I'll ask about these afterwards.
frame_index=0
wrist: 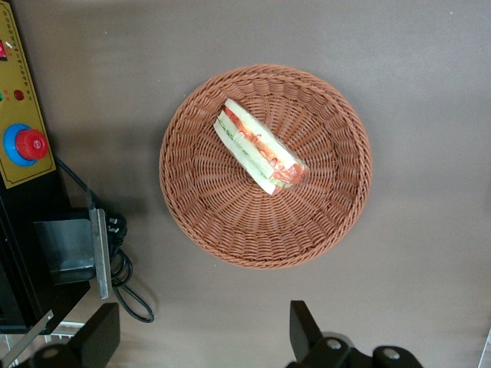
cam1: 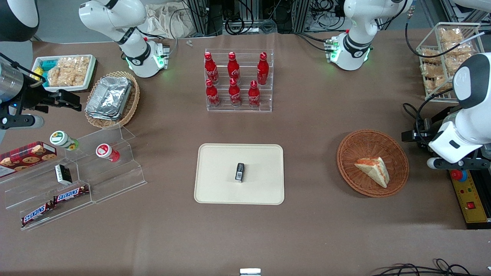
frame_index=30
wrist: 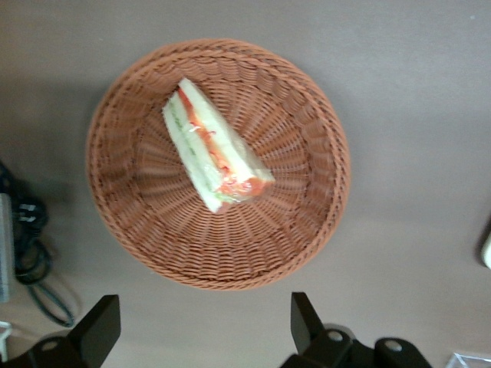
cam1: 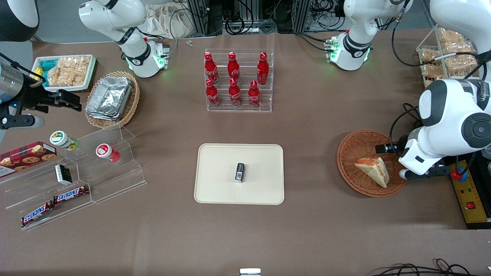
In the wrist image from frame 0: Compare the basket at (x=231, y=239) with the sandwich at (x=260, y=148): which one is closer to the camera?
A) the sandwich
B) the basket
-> A
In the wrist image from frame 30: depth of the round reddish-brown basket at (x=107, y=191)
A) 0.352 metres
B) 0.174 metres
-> A
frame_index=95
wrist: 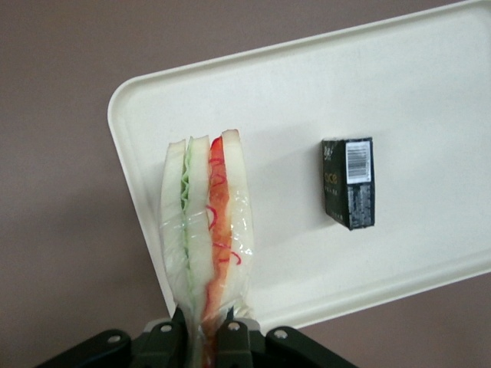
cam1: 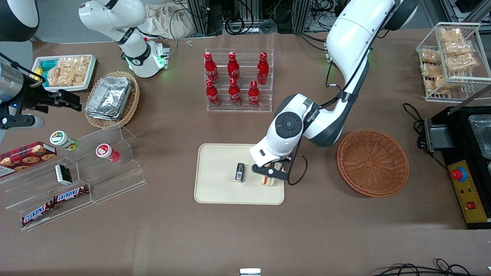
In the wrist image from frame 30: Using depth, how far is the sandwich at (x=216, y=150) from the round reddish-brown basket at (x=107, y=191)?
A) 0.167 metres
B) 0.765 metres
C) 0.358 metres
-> A
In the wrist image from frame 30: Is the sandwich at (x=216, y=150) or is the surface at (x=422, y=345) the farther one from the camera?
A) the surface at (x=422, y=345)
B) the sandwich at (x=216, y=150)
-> A
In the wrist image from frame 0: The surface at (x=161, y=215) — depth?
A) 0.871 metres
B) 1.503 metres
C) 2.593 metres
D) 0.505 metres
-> D
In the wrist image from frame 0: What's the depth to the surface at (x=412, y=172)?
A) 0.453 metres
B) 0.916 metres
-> A
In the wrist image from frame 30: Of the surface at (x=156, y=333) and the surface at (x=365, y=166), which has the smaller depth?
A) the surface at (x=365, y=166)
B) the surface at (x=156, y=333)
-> A
